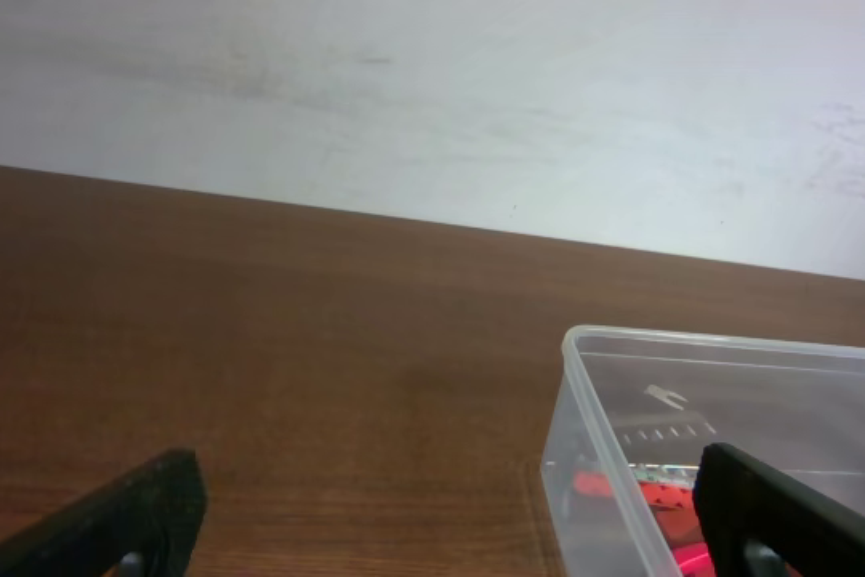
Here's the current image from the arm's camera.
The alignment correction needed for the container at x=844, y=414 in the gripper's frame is 10 inches right and 6 inches down.
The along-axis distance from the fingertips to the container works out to 8 inches.
